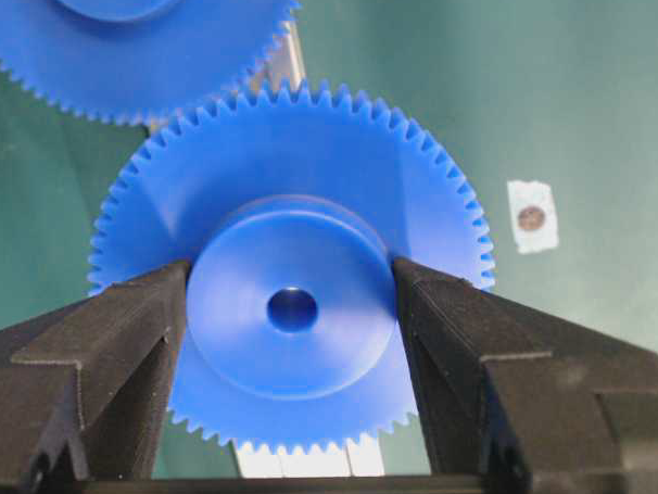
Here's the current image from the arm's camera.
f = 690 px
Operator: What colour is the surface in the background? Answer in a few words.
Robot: Dark bluish green
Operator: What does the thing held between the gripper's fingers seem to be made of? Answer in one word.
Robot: Plastic
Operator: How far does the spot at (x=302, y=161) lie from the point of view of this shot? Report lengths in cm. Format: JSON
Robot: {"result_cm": 16.5}
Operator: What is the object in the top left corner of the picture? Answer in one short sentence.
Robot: It is part of a blue gear.
